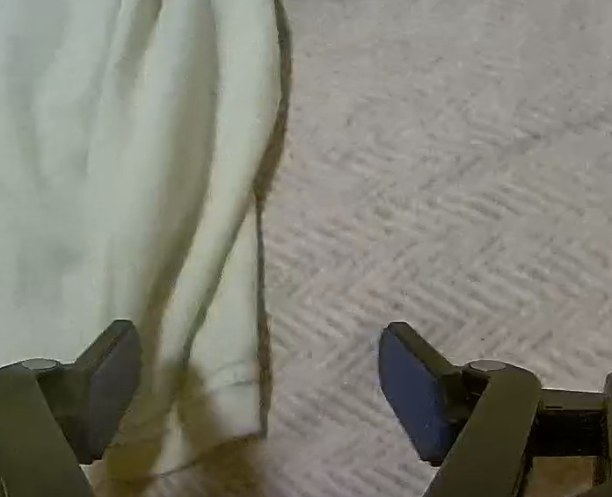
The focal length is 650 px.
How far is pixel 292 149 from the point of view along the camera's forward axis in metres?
0.202

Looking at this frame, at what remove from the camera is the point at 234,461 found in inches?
6.88

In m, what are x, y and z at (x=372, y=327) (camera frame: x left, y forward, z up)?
(-0.018, 0.177, -0.021)

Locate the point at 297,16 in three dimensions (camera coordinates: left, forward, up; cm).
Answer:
(0.2, 21.7, 8.0)

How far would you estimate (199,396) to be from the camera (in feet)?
0.588

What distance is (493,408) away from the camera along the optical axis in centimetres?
8.5

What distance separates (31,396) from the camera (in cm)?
8.2

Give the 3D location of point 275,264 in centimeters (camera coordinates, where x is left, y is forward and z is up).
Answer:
(0.9, 19.2, -0.5)

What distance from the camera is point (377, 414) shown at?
16.9 cm

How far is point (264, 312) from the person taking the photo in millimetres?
188

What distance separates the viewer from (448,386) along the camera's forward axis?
0.098 m

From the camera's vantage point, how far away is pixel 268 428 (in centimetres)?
17.6
